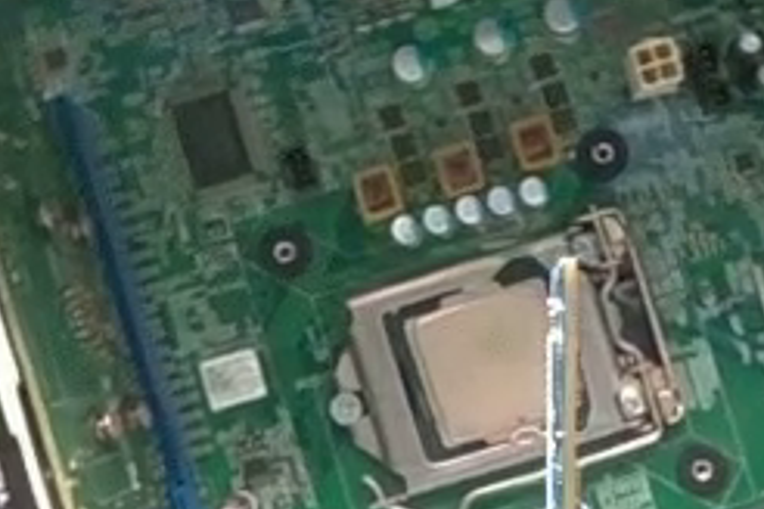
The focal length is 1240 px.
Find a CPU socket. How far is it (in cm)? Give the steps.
Location: (442, 361)
Endpoints: (350, 431), (655, 324)
Apparent span = √((655 − 350)² + (431 − 324)²) = 323 px
Physical span ≈ 7.3 cm
Distance from the camera = focal length × physical span / apparent span = 1240 × 7.3 / 323 = 28.0 cm
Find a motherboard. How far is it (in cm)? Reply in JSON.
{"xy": [147, 243], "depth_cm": 27.8}
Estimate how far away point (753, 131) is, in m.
0.281
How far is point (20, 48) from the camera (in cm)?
25.4
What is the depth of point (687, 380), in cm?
28.0
